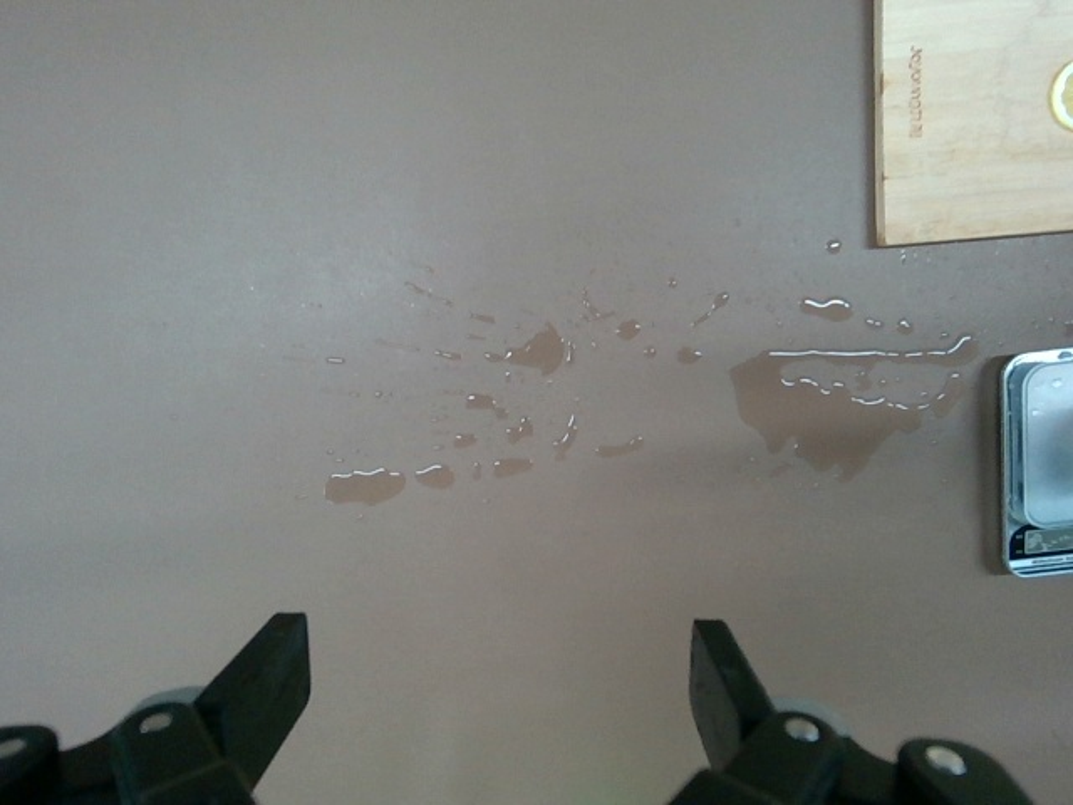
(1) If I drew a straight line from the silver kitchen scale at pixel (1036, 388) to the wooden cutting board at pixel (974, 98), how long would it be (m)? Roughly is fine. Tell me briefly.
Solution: Estimated: 0.24 meters.
